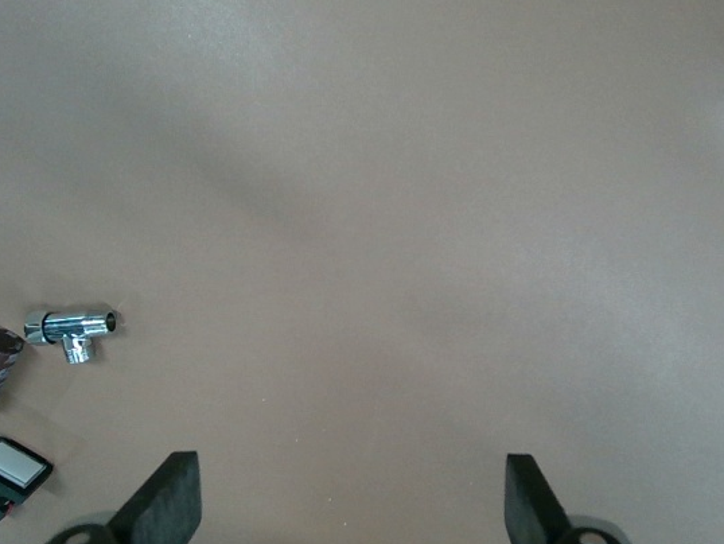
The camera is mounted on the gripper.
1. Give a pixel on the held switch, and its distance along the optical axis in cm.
I can't tell, because I don't see any held switch.
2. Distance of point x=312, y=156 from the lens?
37.6cm
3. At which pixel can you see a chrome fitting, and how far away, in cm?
x=71, y=330, 38.7cm
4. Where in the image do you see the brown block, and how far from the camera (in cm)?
This photo doesn't show any brown block.
